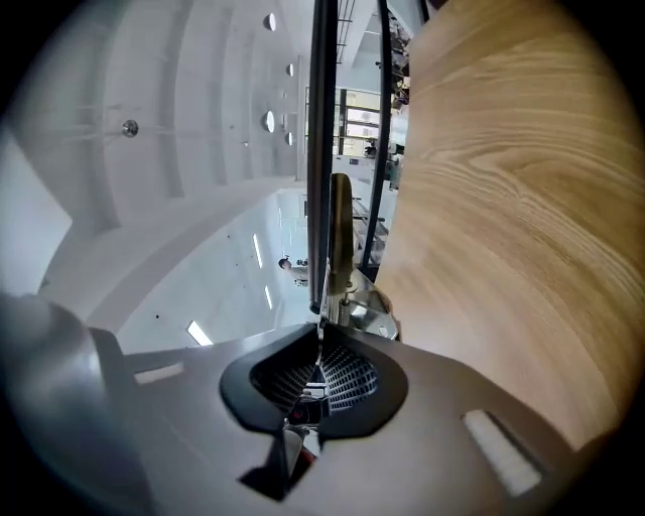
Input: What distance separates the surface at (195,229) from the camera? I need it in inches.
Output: 49.1 in.
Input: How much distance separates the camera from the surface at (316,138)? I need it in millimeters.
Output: 395 mm.
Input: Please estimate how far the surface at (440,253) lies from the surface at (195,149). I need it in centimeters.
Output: 437.3 cm.
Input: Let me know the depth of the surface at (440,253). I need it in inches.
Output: 9.7 in.
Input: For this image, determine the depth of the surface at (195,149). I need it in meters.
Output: 2.405 m.
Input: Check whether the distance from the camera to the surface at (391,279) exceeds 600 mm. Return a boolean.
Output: False
